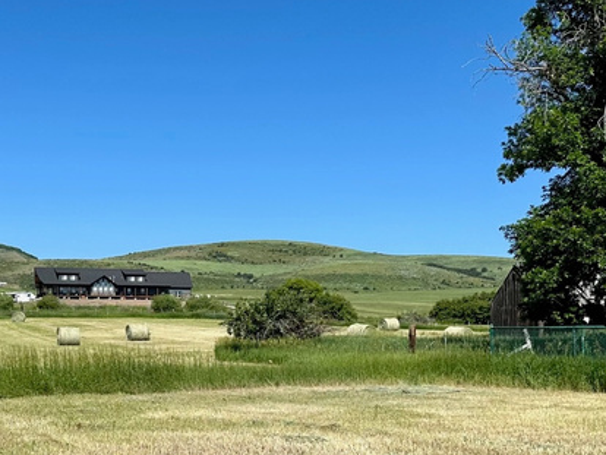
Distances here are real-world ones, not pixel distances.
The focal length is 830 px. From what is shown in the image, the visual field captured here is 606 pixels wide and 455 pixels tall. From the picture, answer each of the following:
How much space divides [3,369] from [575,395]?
14092 mm

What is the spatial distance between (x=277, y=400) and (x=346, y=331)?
89.7 ft

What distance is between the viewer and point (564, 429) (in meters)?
14.0

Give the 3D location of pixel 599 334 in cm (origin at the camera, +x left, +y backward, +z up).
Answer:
(-866, -2563, -328)

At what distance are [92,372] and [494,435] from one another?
1126 centimetres

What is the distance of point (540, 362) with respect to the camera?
24.1 meters

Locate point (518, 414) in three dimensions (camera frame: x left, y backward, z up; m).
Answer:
(-4.06, -16.15, -3.63)

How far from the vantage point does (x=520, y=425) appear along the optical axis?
14.5 m

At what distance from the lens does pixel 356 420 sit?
15.0 metres

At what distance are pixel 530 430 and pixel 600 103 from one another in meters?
18.4

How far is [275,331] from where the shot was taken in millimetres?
36409

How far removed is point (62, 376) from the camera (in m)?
20.0

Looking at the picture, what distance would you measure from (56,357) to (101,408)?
5619 mm

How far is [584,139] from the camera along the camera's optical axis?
27903mm

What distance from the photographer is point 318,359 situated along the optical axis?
25531 mm

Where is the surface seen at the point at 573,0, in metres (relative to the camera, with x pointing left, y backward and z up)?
(-9.08, -30.87, 7.61)

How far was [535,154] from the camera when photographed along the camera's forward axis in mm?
28532

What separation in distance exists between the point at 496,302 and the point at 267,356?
18716 mm
